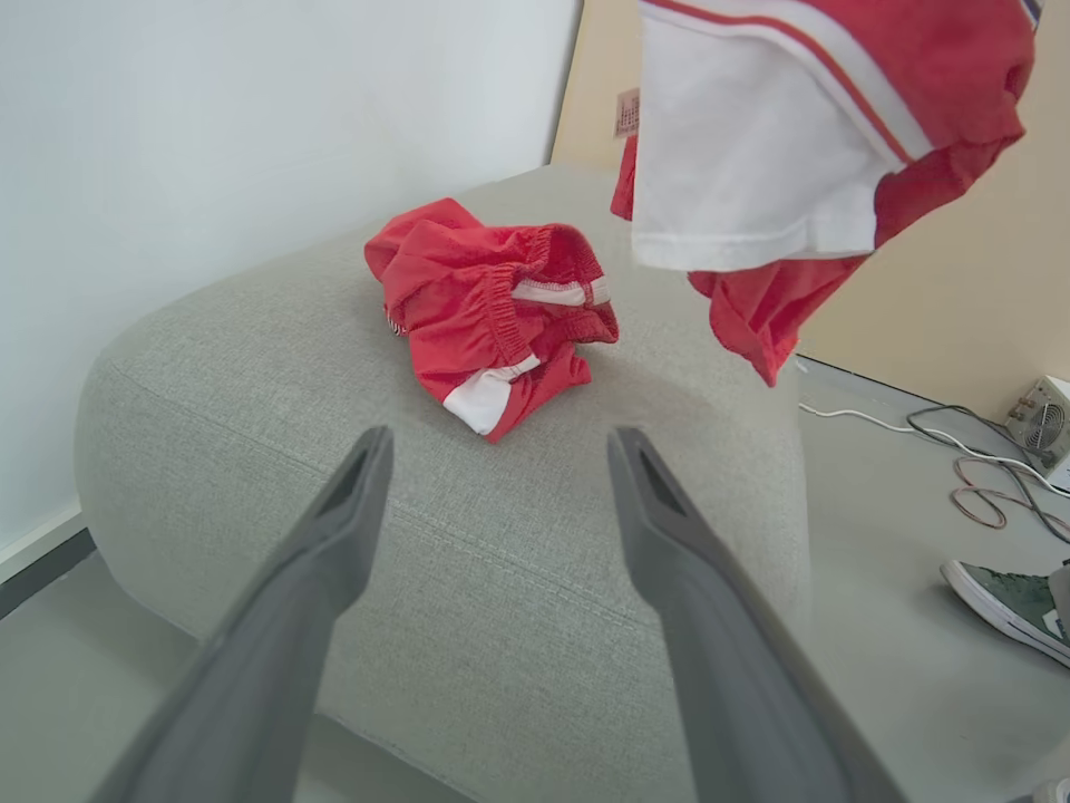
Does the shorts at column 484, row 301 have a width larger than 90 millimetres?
yes

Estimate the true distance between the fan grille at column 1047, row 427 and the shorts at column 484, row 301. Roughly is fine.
roughly 1431 millimetres

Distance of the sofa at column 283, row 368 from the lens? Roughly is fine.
roughly 370 millimetres

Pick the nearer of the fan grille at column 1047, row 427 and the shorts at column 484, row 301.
the shorts

